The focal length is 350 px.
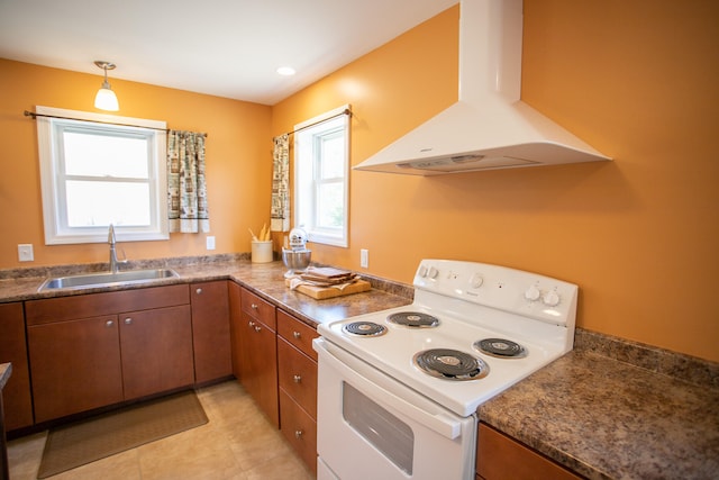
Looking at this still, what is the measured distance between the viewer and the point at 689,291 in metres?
1.03

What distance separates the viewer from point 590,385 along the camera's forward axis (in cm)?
101

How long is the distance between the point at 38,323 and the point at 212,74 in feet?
6.39

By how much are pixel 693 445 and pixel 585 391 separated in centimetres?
24

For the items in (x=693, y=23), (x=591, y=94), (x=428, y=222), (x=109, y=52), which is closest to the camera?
(x=693, y=23)

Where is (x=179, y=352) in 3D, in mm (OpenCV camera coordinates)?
(-1294, 807, 2484)

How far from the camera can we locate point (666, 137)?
3.46 ft

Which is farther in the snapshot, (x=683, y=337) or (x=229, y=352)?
(x=229, y=352)

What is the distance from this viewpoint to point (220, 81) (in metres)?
2.69

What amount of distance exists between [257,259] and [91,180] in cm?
139

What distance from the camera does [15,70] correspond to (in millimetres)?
2318

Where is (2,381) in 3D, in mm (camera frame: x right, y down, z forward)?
(-941, 373, 913)

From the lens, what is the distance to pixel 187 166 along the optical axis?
2877mm

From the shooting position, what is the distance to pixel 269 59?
7.49 ft

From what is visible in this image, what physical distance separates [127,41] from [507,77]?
2.13 meters

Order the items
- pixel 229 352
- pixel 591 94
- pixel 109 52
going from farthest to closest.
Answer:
pixel 229 352 > pixel 109 52 > pixel 591 94

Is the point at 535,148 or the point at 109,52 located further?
the point at 109,52

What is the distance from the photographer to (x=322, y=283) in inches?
80.3

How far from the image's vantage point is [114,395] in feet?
7.49

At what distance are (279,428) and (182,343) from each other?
38.4 inches

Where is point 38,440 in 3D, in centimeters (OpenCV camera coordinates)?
(-191, 119, 206)

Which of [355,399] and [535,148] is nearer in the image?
[535,148]

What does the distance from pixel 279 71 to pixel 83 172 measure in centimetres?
168
